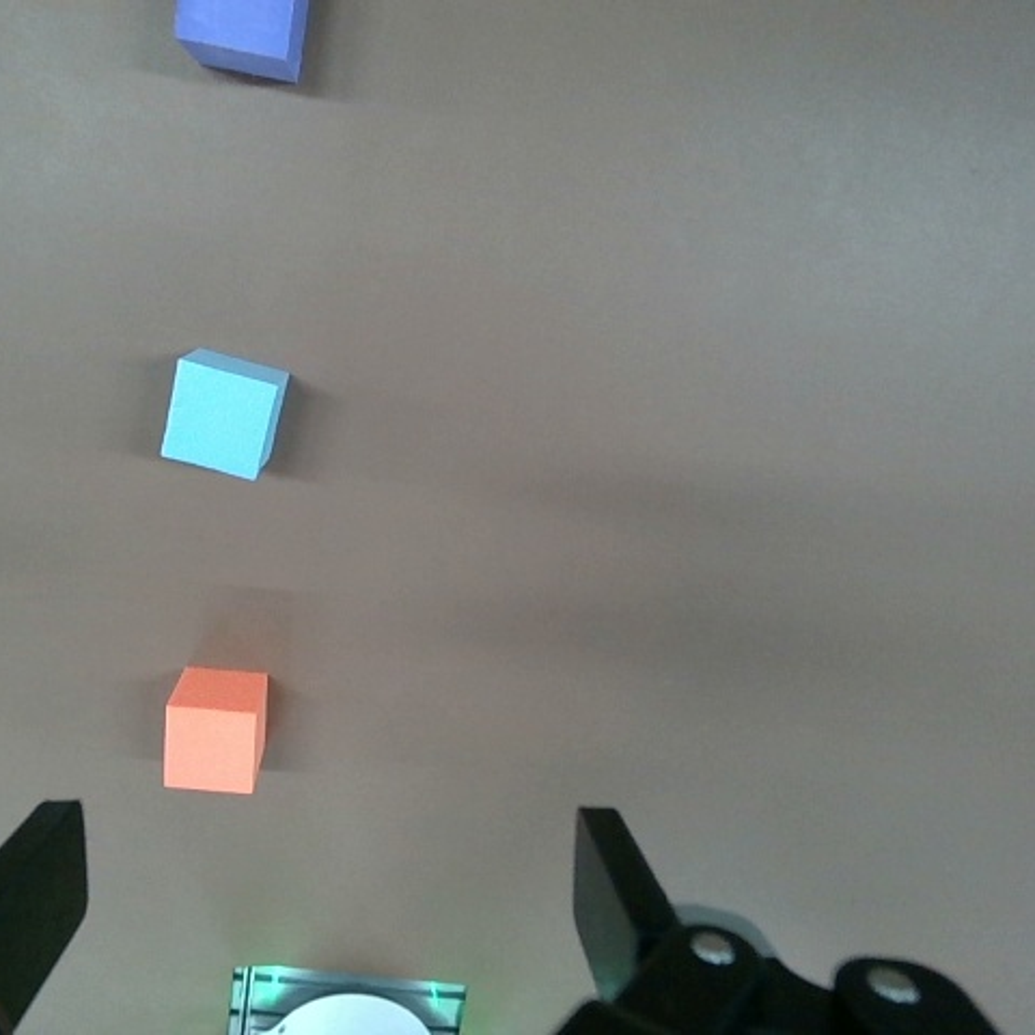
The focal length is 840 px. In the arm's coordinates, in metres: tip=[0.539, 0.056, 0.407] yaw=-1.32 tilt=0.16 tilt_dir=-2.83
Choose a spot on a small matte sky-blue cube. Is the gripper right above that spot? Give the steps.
Small matte sky-blue cube: pixel (227, 399)
Going straight down, the gripper lands at: (364, 443)
Error right in the picture: about -0.079 m
Error up in the picture: about 0.040 m
Picture right, in the arm's axes = (cos(yaw), sin(yaw)) = (cos(-1.32), sin(-1.32)) = (0.248, -0.969)
Picture up, in the arm's axes = (-sin(yaw), cos(yaw)) = (0.969, 0.248)
Move = error right * picture right + error up * picture up = -0.079 * (0.248, -0.969) + 0.040 * (0.969, 0.248) = (0.019, 0.086) m
Goal = tip + move = (0.539, 0.056) + (0.019, 0.086) = (0.558, 0.142) m
Distance to move = sqrt(0.019^2 + 0.086^2) = 0.088 m
Lined up (within 0.02 m)? 0.088 >= 0.02, so no
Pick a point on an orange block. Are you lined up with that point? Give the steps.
Orange block: pixel (218, 706)
Going straight down, the gripper lands at: (364, 443)
Error right in the picture: about -0.102 m
Error up in the picture: about -0.167 m
Picture right, in the arm's axes = (cos(yaw), sin(yaw)) = (cos(-1.32), sin(-1.32)) = (0.248, -0.969)
Picture up, in the arm's axes = (-sin(yaw), cos(yaw)) = (0.969, 0.248)
Move = error right * picture right + error up * picture up = -0.102 * (0.248, -0.969) + (-0.167) * (0.969, 0.248) = (-0.187, 0.057) m
Goal = tip + move = (0.539, 0.056) + (-0.187, 0.057) = (0.352, 0.113) m
Distance to move = sqrt((-0.187)^2 + 0.057^2) = 0.195 m
Lined up (within 0.02 m)? 0.195 >= 0.02, so no
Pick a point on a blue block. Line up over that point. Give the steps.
Blue block: pixel (251, 37)
Going straight down, the gripper lands at: (364, 443)
Error right in the picture: about -0.053 m
Error up in the picture: about 0.228 m
Picture right, in the arm's axes = (cos(yaw), sin(yaw)) = (cos(-1.32), sin(-1.32)) = (0.248, -0.969)
Picture up, in the arm's axes = (-sin(yaw), cos(yaw)) = (0.969, 0.248)
Move = error right * picture right + error up * picture up = -0.053 * (0.248, -0.969) + 0.228 * (0.969, 0.248) = (0.208, 0.108) m
Goal = tip + move = (0.539, 0.056) + (0.208, 0.108) = (0.747, 0.164) m
Distance to move = sqrt(0.208^2 + 0.108^2) = 0.234 m
Lined up before moving (within 0.02 m)? 0.234 >= 0.02, so no
